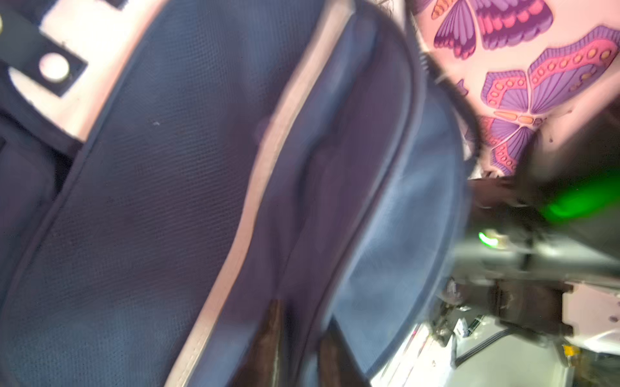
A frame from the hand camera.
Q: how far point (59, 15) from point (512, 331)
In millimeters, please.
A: 551 mm
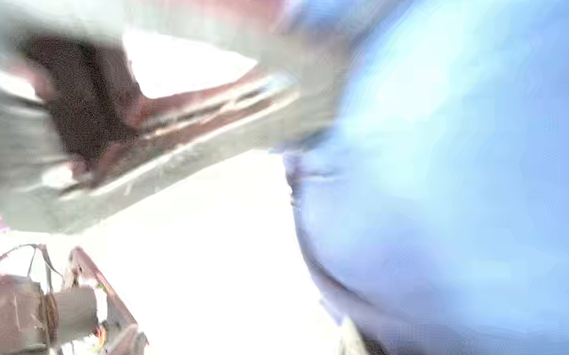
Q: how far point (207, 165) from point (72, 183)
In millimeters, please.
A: 32 mm
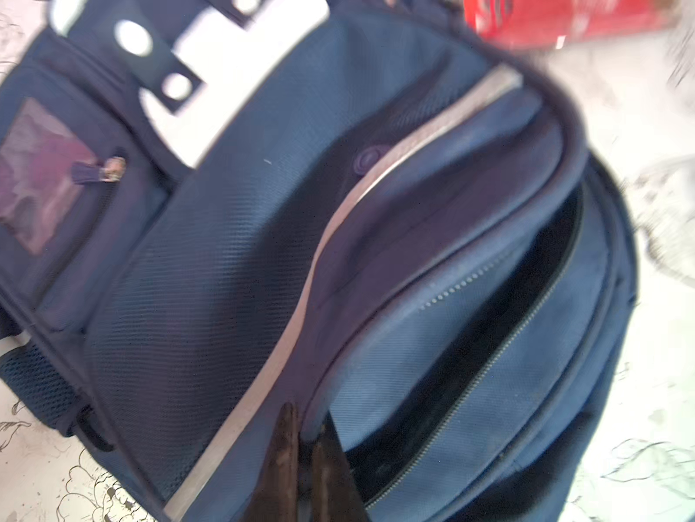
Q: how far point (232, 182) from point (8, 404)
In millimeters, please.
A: 282 mm
